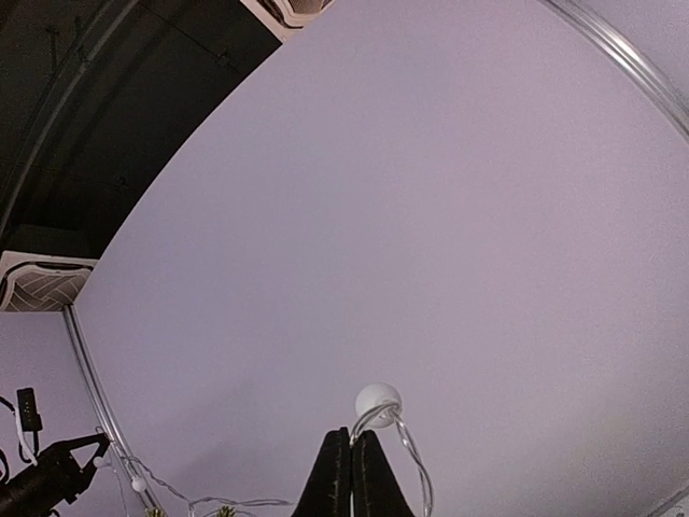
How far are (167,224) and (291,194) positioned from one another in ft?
0.90

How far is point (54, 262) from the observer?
1993mm

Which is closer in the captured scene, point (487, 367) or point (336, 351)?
point (487, 367)

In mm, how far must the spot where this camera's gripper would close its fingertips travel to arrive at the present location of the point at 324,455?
18

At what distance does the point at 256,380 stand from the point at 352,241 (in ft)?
0.86

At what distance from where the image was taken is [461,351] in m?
0.44

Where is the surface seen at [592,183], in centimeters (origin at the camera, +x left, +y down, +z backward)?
(-31.2, -9.3, -38.8)

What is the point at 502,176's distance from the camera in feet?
1.42

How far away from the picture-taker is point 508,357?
413 mm

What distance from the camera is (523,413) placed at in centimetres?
39.8

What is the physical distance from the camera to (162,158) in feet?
9.06

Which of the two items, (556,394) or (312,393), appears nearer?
(556,394)

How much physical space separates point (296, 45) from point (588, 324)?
2.025 feet

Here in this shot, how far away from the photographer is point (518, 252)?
0.42 m

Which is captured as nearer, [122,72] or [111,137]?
[122,72]

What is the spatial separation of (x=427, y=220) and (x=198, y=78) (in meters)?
2.56

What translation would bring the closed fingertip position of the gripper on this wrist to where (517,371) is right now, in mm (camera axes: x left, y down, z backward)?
(-210, 89, -314)

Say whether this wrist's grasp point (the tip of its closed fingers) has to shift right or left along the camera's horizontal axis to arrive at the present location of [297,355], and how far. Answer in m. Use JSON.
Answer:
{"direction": "left", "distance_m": 0.072}

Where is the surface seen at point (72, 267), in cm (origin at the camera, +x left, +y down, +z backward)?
(200.5, 7.8, -217.3)

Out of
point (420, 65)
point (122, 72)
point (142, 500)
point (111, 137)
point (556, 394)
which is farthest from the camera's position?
point (111, 137)

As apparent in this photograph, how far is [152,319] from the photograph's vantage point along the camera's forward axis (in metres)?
0.64

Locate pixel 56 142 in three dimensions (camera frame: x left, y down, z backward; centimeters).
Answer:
(209.2, -82.3, -198.6)

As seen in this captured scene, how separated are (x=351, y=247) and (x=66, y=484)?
47.6 centimetres

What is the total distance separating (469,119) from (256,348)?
45.5 centimetres

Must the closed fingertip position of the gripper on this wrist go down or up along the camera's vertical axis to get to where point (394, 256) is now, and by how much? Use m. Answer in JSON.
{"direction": "up", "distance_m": 0.052}

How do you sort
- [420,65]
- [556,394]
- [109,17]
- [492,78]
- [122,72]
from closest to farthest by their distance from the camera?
[556,394]
[492,78]
[420,65]
[109,17]
[122,72]

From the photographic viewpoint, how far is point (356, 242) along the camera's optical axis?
0.50 metres
